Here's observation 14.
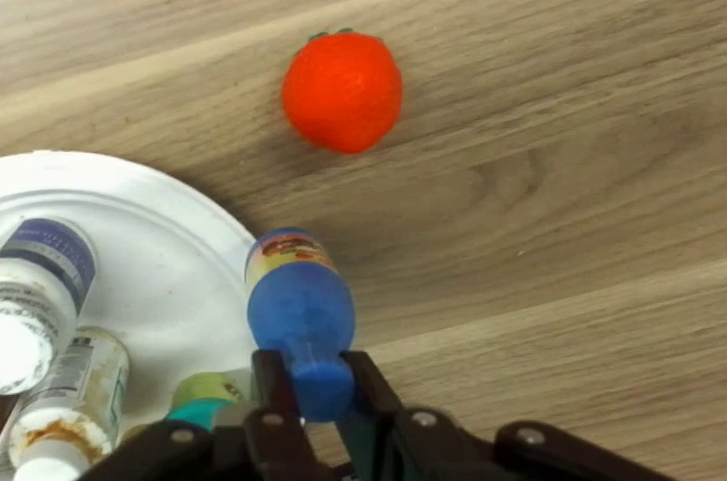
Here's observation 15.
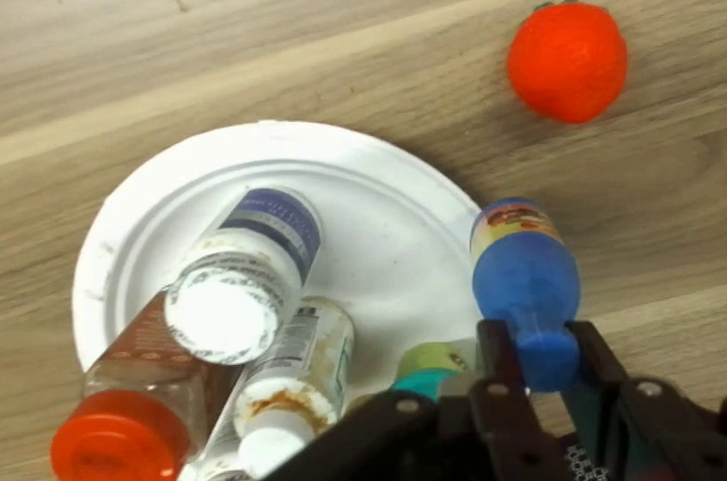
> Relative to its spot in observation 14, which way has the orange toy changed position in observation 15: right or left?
right
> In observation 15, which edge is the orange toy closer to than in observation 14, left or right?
right
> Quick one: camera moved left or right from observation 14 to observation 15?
left
